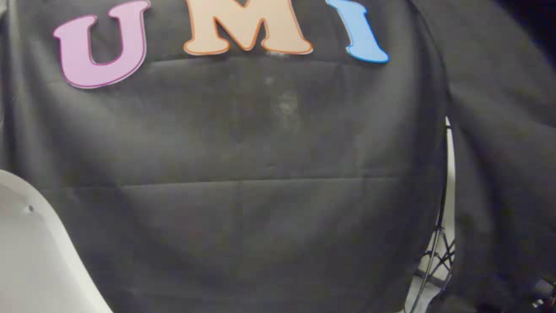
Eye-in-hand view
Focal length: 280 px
Prompt: The point at (x=302, y=207) — depth? Roughly is fine. Write numbers in words.
Response: seventy-four centimetres

Prompt: i need the depth for the point at (x=144, y=169)
Roughly is fine. Write numbers in words.
Response: sixty-seven centimetres

Prompt: How far is the point at (x=244, y=180) from me, looking through this camera? Roughly is fine. Write numbers in words.
Response: seventy-two centimetres

Prompt: What's the distance from my viewpoint to the cloth wall near (x=239, y=183)? Roughly is fine. Write numbers in words.
Response: seventy-one centimetres

Prompt: How far from the camera would you say the point at (x=269, y=269) is? Roughly is fine. Write numbers in words.
Response: seventy-two centimetres

Prompt: does the camera sit more than 100 centimetres from the point at (x=227, y=270)
Response: nope

Prompt: What depth would a depth sensor at the camera report for the point at (x=110, y=267)? Roughly is fine. Write numbers in words.
Response: sixty-five centimetres

Prompt: How much distance separates the camera from the point at (x=295, y=163)? Roughly is fine. Write numbers in words.
Response: seventy-four centimetres

